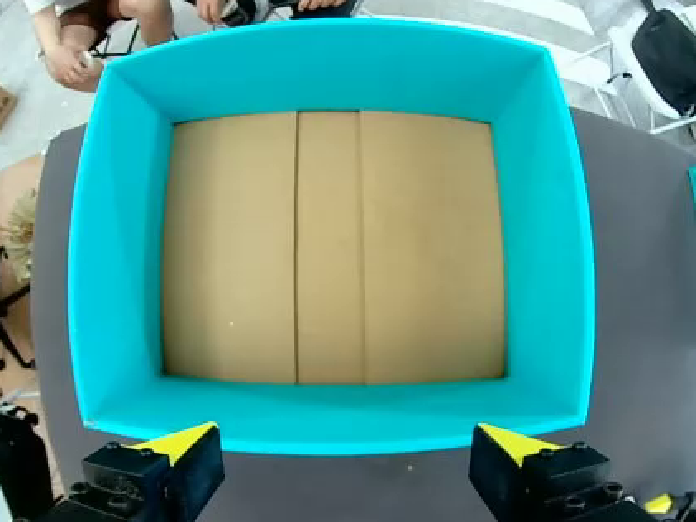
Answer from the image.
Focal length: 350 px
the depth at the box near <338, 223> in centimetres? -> 33.7
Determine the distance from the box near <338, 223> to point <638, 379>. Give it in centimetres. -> 44.2
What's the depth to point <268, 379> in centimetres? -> 32.0
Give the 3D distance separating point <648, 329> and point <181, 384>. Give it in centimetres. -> 57.3
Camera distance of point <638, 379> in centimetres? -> 32.9
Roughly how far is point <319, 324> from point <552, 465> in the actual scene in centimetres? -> 27.5
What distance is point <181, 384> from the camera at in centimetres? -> 29.7
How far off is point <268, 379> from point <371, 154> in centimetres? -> 24.5
